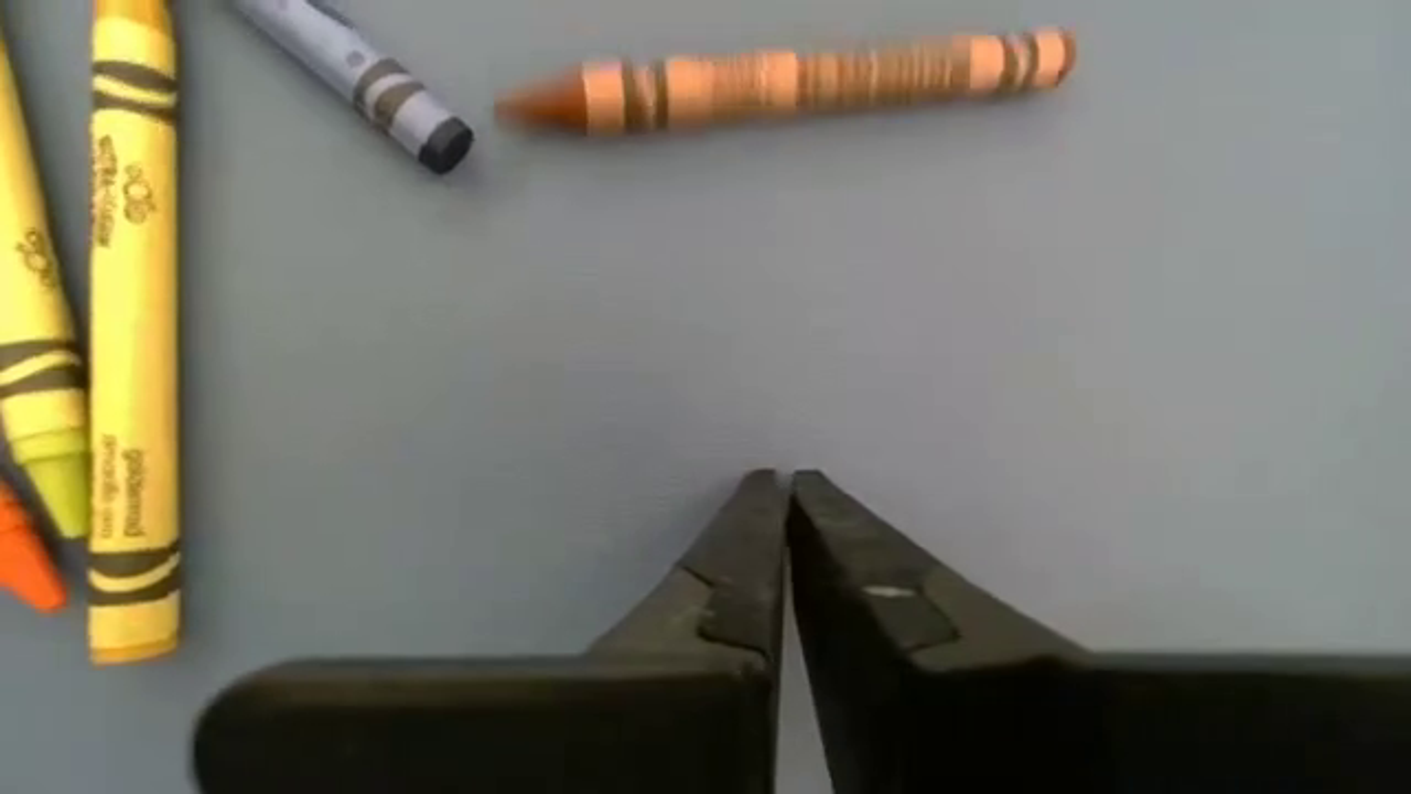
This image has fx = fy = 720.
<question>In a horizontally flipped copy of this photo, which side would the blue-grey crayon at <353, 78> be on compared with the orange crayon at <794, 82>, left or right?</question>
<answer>right</answer>
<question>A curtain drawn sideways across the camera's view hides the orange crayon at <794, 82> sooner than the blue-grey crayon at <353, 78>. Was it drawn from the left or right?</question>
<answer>right</answer>
